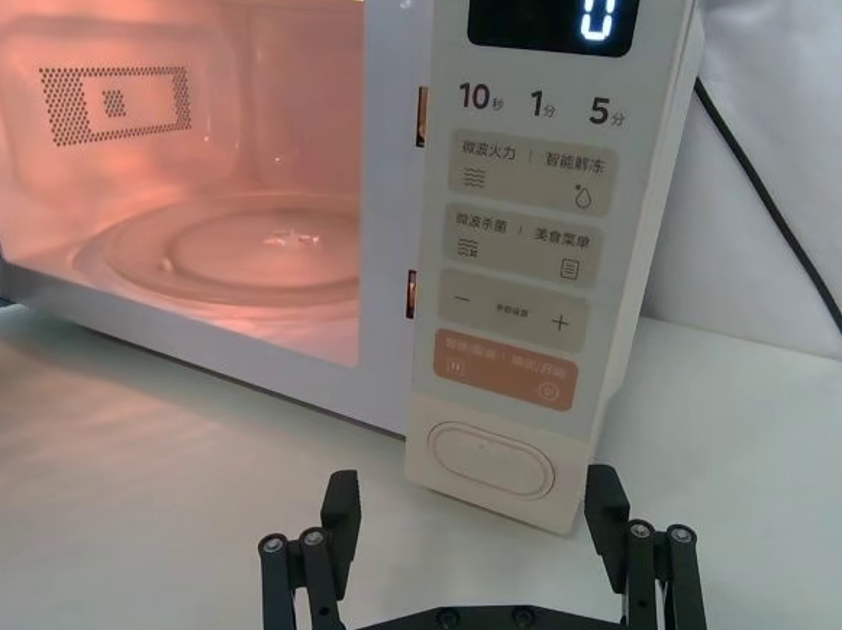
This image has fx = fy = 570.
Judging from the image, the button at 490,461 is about 6 cm long.
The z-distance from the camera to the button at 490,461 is 25 cm.
